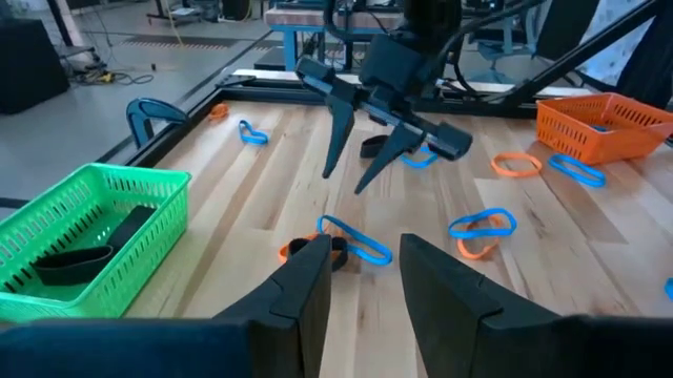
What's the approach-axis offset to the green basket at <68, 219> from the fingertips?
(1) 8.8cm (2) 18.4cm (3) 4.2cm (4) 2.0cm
(2) 18.4cm
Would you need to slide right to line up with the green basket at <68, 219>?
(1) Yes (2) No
(2) No
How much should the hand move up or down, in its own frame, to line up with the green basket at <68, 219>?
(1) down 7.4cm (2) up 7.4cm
(1) down 7.4cm
